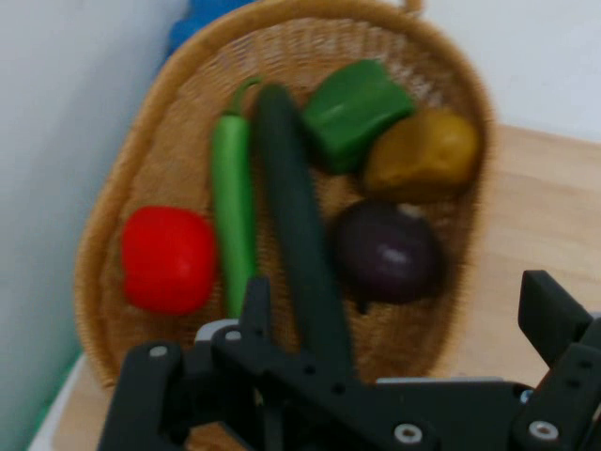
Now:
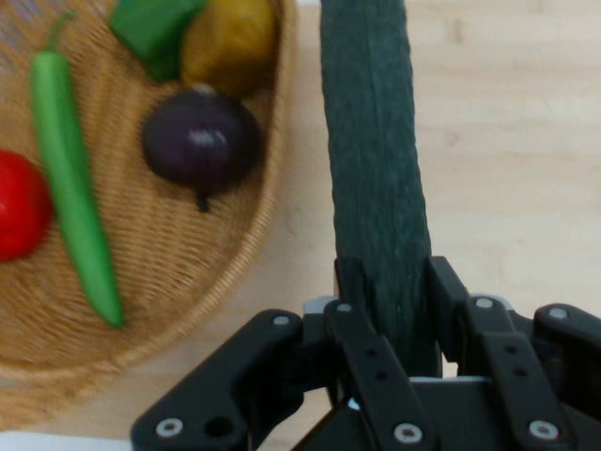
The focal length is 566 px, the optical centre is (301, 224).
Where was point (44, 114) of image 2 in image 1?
[228, 181]
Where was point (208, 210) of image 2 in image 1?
[366, 312]
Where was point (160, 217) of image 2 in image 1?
hidden
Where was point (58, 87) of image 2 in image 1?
[244, 157]
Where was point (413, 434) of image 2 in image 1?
on the gripper
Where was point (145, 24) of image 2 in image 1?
[347, 124]
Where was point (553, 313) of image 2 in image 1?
out of view
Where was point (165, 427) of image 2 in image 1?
on the gripper
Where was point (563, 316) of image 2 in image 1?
out of view
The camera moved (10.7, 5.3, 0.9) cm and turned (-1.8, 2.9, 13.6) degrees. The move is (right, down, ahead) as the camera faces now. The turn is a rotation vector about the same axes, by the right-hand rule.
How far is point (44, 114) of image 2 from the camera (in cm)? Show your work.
Match in image 1: (228, 181)
Lens distortion: small
With the camera's turn undone = (228, 181) rotated by (1.8, -2.9, -13.6) degrees = (188, 185)
Parallax in x = 188 − 44 = 144 px
Pixels from centre = 188 − 301 = -113 px
Depth = (focal length × move right − pixels from centre × move ahead) / parallax = (566 × 10.7 − (-113) × 0.9) / 144 = (6056.2 − (-101.7)) / 144 = 6157.9 / 144 = 42.8 cm
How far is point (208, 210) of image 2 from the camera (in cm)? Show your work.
Match in image 1: (366, 312)
Lens distortion: small
With the camera's turn undone = (366, 312) rotated by (1.8, -2.9, -13.6) degrees = (354, 279)
Parallax in x = 354 − 208 = 146 px
Pixels from centre = 354 − 301 = 53 px
Depth = (focal length × move right − pixels from centre × move ahead) / parallax = (566 × 10.7 − 53 × 0.9) / 146 = (6056.2 − 47.7) / 146 = 6008.5 / 146 = 41.2 cm
